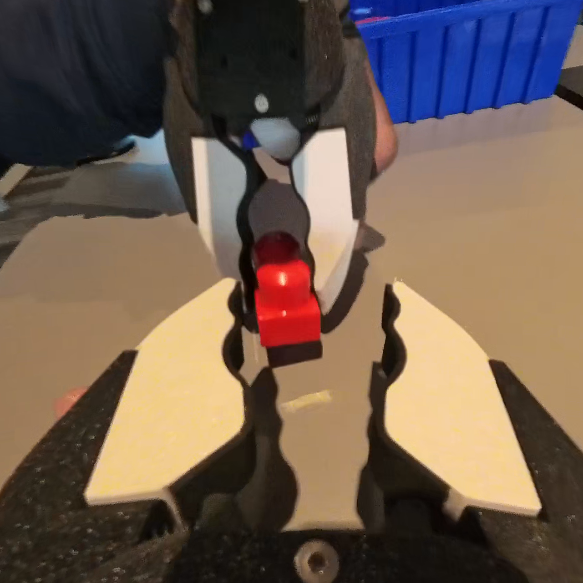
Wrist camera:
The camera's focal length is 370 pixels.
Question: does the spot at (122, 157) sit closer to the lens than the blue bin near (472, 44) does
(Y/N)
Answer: N

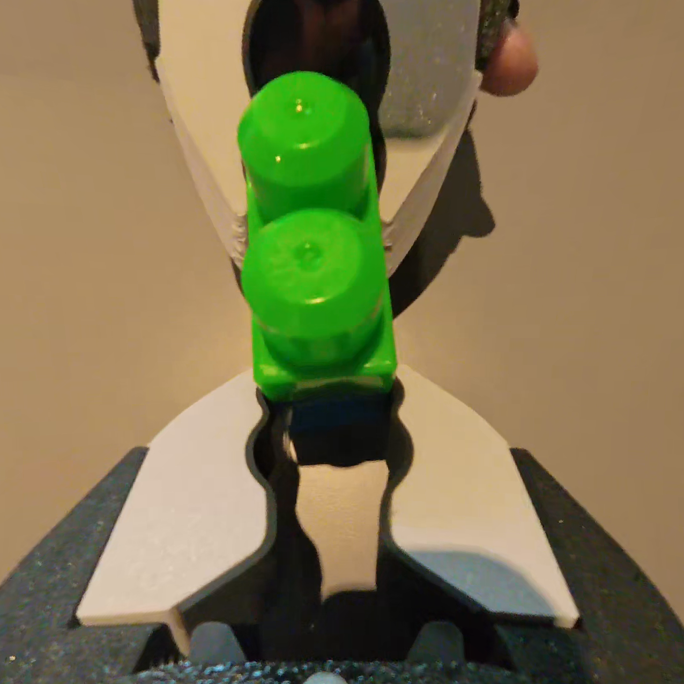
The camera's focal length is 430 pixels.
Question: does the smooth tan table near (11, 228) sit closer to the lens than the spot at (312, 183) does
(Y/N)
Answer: N

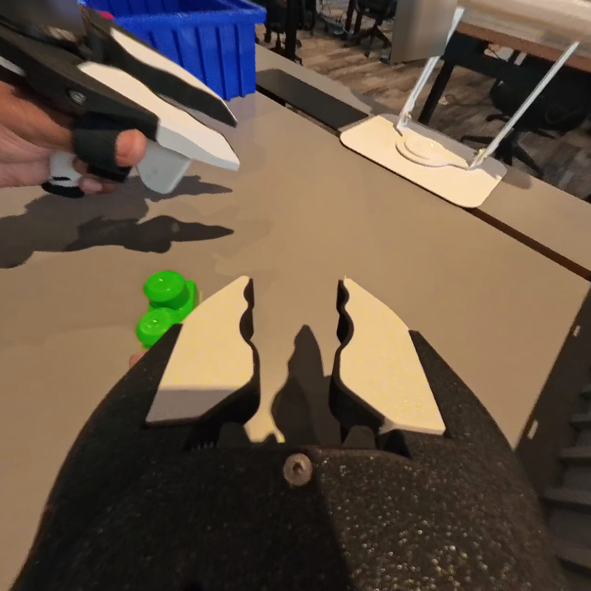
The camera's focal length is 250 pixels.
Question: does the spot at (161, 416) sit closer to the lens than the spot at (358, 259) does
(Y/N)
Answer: Y

